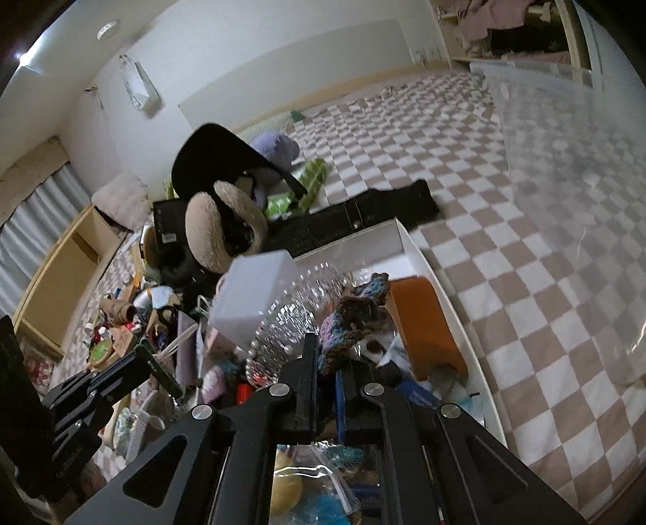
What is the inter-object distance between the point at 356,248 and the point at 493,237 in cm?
17.8

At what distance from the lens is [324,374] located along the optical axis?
90 mm

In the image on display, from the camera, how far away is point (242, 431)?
57mm

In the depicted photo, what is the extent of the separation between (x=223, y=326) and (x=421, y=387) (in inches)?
7.11

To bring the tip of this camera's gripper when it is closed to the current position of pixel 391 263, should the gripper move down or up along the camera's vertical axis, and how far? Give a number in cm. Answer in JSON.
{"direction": "up", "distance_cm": 5.4}

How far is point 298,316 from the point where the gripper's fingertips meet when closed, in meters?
0.064

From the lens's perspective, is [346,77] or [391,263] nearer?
[391,263]

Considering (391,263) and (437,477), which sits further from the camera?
(391,263)

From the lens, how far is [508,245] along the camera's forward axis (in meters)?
0.243

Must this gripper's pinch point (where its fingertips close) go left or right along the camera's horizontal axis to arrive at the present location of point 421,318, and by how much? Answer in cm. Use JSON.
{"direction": "right", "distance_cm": 8.1}

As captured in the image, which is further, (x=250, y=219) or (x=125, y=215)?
(x=125, y=215)

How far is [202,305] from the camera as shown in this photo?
344mm

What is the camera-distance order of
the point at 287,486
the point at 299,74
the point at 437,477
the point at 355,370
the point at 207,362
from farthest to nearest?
1. the point at 299,74
2. the point at 207,362
3. the point at 287,486
4. the point at 355,370
5. the point at 437,477

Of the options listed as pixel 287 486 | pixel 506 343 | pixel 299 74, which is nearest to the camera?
pixel 287 486

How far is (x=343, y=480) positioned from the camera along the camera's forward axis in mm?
123

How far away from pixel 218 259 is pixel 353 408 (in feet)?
1.190

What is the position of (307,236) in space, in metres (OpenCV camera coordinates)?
(-0.028, -0.062, 0.370)

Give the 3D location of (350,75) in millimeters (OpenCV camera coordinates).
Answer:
(121, -980, 912)

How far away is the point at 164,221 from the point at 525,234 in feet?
1.944

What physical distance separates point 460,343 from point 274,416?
0.163 metres

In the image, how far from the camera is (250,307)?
20.9 cm

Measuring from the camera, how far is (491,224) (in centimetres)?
27.1

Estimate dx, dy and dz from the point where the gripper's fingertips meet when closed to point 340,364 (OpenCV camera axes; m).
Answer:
(0.005, -0.003, -0.039)

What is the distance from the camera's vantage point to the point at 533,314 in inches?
7.14

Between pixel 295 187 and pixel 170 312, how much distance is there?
0.959 ft

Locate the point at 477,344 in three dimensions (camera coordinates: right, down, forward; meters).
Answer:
(0.141, 0.062, 0.194)

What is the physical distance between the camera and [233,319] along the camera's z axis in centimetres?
21.0
